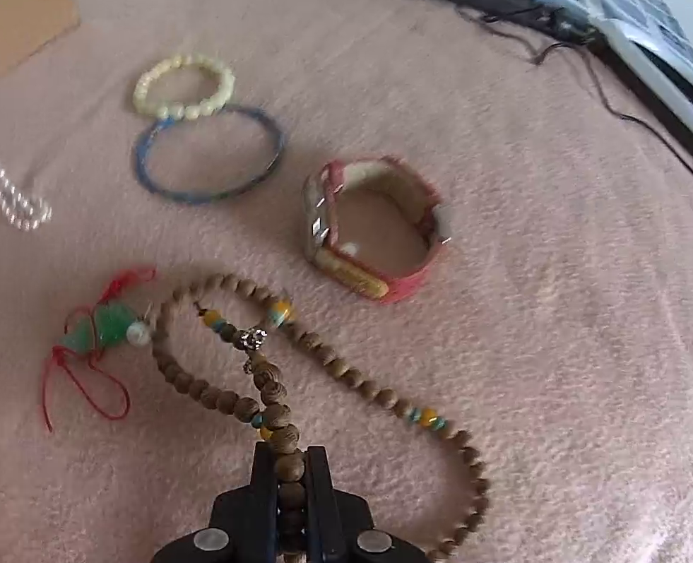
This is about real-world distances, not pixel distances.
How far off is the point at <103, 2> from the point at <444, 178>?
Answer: Roughly 12.6 inches in a straight line.
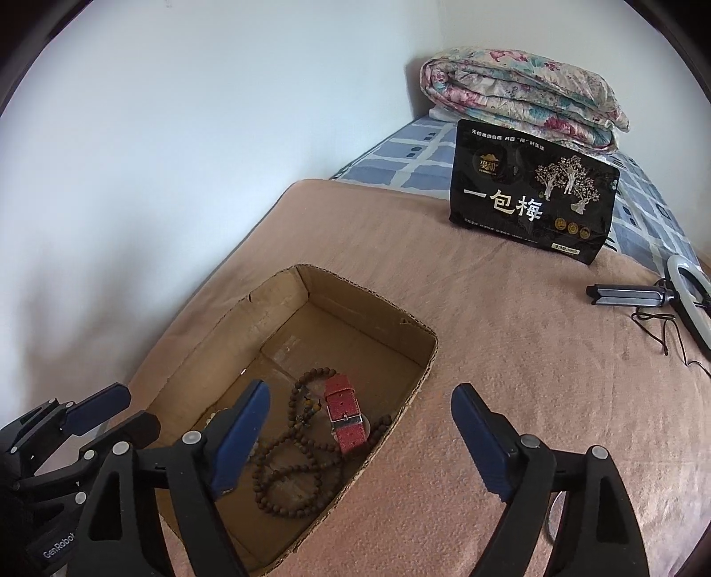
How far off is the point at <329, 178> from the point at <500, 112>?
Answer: Roughly 25.3 inches in a straight line.
